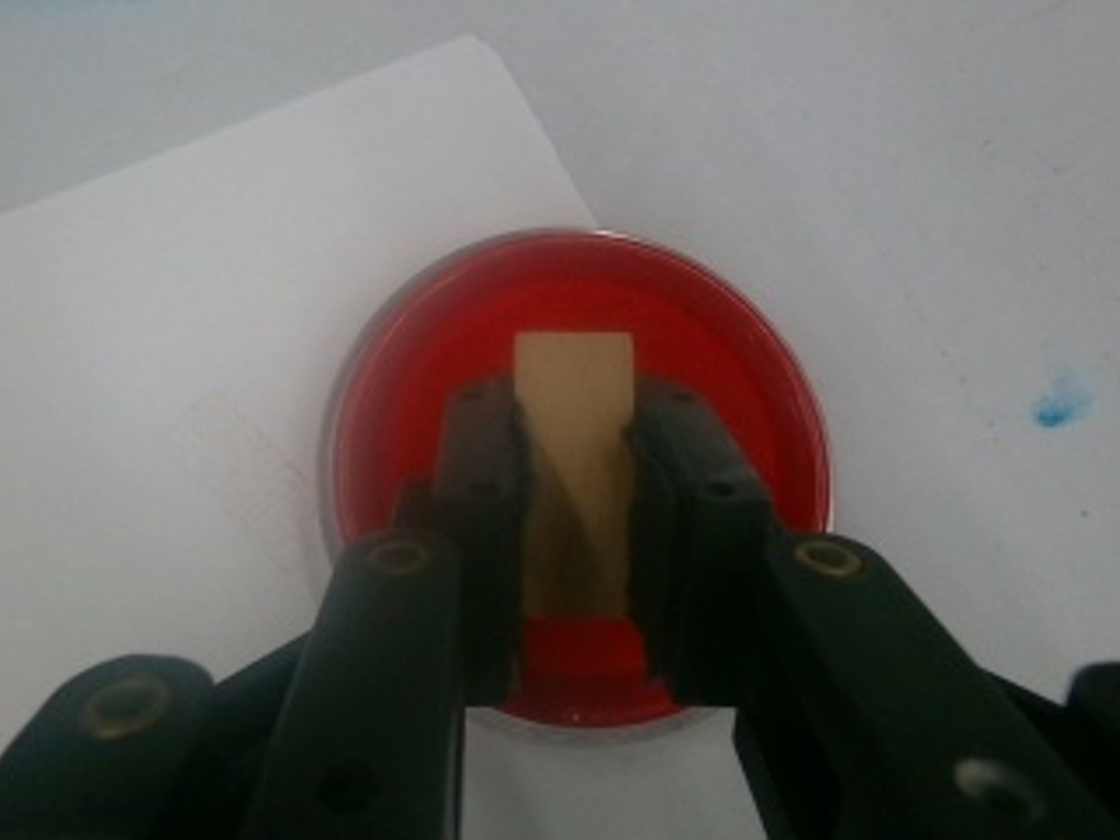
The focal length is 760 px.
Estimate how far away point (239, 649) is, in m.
0.116
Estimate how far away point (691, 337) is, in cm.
12.2
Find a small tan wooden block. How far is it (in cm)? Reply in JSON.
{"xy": [572, 365], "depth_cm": 9.4}
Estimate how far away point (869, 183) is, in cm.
14.8
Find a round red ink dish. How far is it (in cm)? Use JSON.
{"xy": [540, 281], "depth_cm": 12.3}
